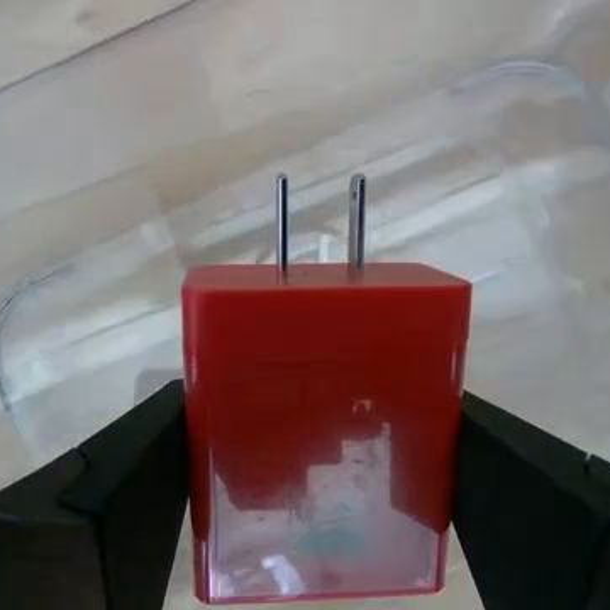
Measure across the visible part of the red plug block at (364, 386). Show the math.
Real size ≈ 4.3 cm
Edge pixels: (187, 392), (462, 384)
Apparent size = √((462 - 187)² + (392 - 384)²) = 275 px
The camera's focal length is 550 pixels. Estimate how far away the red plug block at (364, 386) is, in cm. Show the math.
Depth = focal length × real size / apparent size = 550 × 4.3 / 275 = 8.6 cm
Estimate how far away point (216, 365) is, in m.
0.083
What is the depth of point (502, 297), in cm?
18.5
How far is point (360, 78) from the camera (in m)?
0.191
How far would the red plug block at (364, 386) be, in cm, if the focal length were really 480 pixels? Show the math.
Depth = focal length × real size / apparent size = 480 × 4.3 / 275 = 7.5 cm
